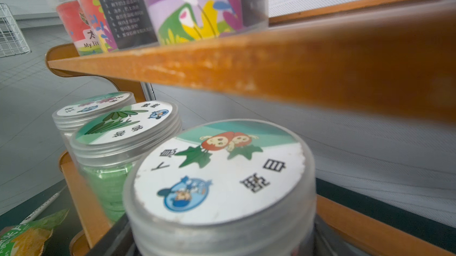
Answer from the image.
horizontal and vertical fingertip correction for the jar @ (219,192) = 1 mm to the right, 35 mm up
